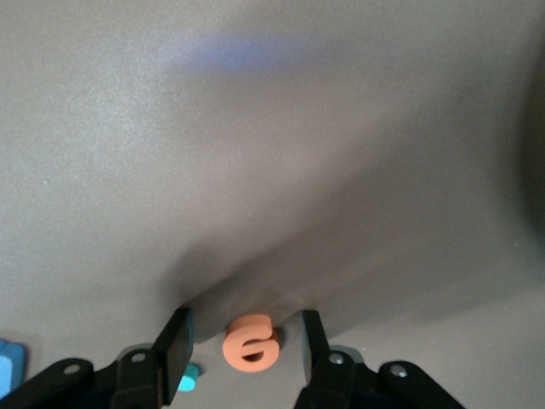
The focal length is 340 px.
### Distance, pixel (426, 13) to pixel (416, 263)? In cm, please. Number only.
9.7

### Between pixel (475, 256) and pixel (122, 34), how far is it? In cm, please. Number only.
16.5

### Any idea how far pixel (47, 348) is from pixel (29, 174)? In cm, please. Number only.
8.5

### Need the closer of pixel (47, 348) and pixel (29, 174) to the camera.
pixel (29, 174)

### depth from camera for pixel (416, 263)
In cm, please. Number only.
14.7

